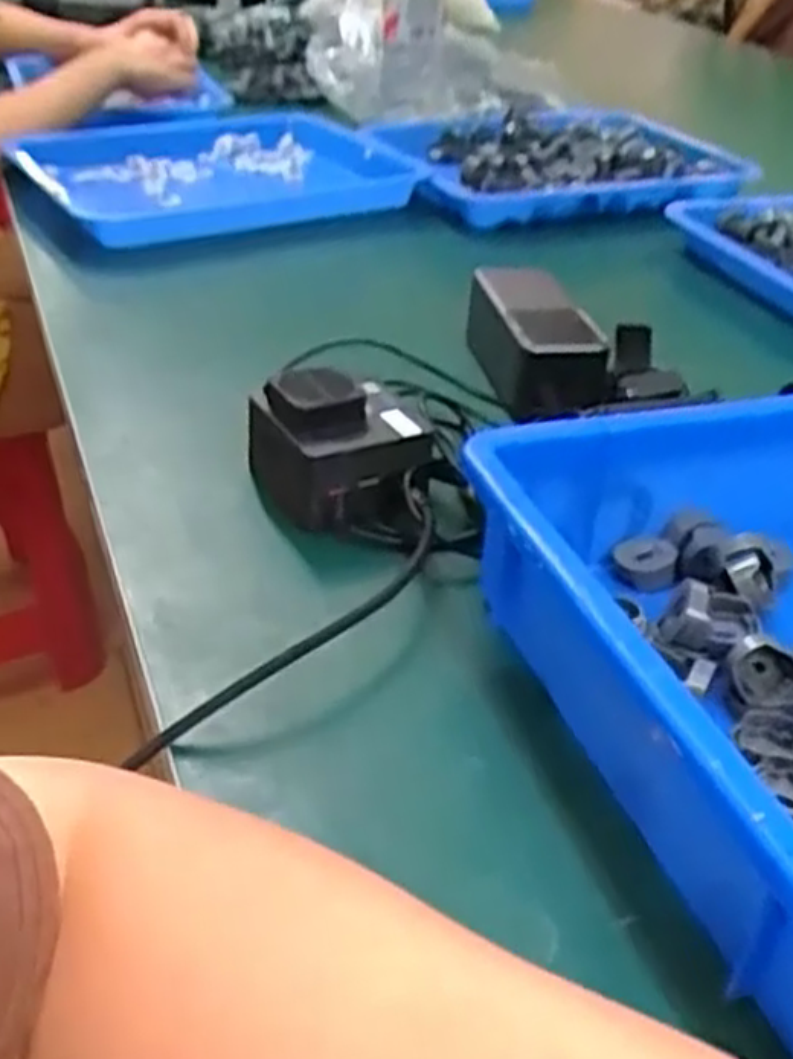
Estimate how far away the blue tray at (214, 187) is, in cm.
95.2
